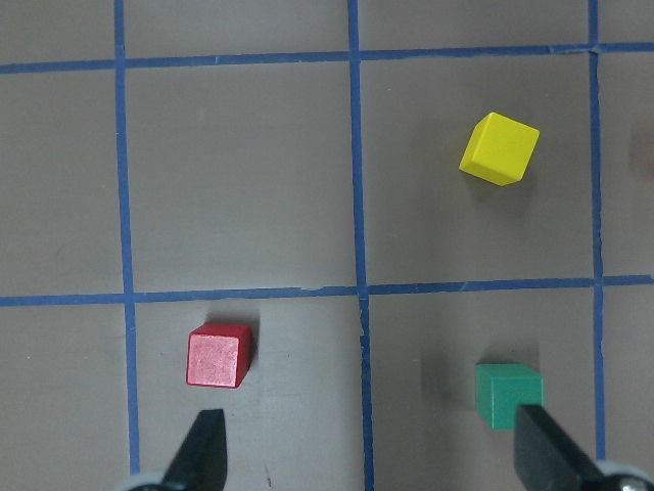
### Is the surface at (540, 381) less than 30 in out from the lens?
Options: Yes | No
Yes

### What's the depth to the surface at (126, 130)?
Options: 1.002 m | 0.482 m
0.482 m

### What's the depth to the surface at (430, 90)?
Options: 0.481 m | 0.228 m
0.481 m

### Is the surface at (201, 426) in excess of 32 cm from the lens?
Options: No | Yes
No

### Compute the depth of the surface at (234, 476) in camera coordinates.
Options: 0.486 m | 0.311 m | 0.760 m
0.486 m

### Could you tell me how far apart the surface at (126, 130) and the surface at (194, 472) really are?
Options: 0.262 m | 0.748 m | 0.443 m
0.443 m

